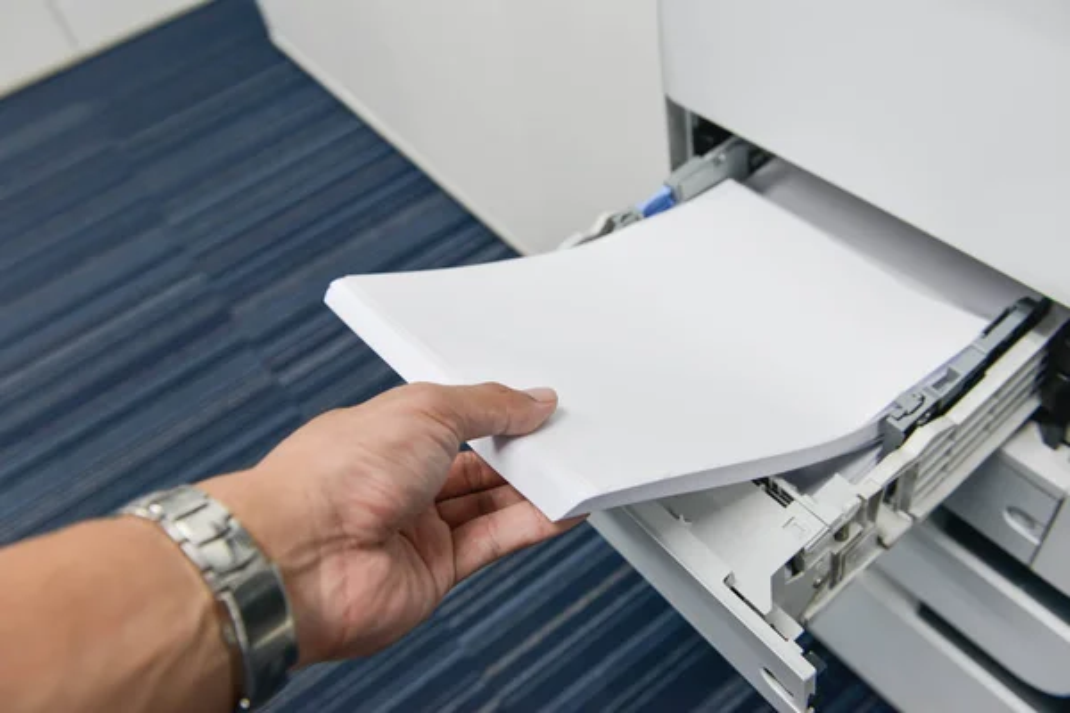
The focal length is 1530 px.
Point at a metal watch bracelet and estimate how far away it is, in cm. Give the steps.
Location: (232, 585)
Opposite edges: (177, 489), (286, 681)
Apparent size = √((286 − 177)² + (681 − 489)²) = 221 px
Actual size ≈ 6.8 cm
Distance = focal length × actual size / apparent size = 1530 × 6.8 / 221 = 47.1 cm
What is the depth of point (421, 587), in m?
0.539
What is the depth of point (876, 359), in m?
0.531
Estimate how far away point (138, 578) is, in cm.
45.7
